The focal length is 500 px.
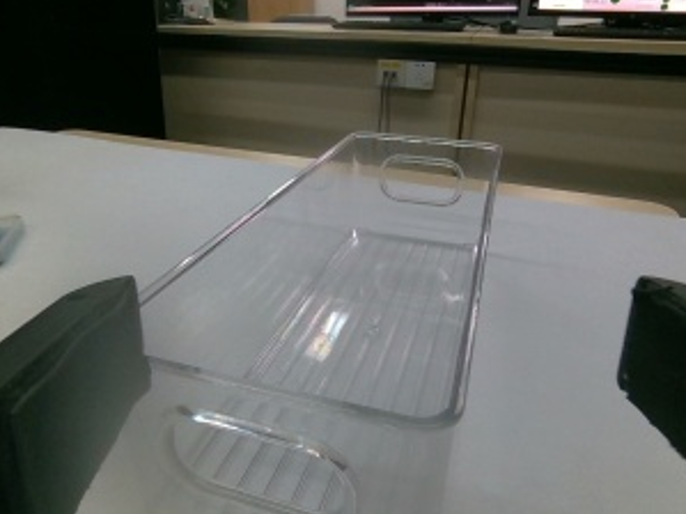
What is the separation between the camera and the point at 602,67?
4.102 ft

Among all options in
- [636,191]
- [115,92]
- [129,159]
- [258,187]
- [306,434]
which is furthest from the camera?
[636,191]

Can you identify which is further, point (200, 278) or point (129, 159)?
point (129, 159)

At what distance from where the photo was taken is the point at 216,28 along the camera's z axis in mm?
1507

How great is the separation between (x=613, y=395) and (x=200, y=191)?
35.3 centimetres

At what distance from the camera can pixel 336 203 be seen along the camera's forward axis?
0.33 m

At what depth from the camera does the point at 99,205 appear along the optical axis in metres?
0.41

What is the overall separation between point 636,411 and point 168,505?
0.19m

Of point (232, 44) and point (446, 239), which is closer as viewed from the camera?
point (446, 239)

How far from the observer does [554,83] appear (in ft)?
4.53

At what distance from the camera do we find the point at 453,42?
1374mm

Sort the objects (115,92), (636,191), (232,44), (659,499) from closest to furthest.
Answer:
(659,499) < (115,92) < (636,191) < (232,44)

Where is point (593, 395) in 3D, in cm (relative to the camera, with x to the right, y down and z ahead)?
(11.1, 6.2, 22.2)

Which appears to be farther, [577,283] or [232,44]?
[232,44]

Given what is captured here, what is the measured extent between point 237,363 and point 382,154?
0.588 ft

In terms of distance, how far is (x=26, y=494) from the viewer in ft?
0.19

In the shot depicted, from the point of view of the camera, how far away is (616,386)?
227 mm

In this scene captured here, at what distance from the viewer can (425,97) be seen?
1.49 m

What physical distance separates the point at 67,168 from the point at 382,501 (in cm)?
49.7

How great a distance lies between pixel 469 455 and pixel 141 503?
0.12 metres

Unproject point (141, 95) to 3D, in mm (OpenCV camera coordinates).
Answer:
(-546, -437, 1336)

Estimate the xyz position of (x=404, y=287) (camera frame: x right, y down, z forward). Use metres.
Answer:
(0.037, 0.019, 0.300)

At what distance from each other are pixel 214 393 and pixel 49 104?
118.6 centimetres
